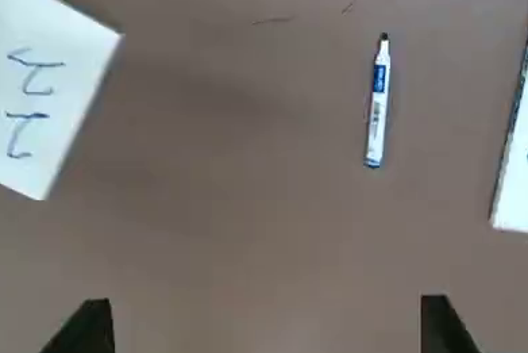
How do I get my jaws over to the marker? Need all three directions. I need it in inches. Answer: Looks like 3in right, 0in up and 15in forward.
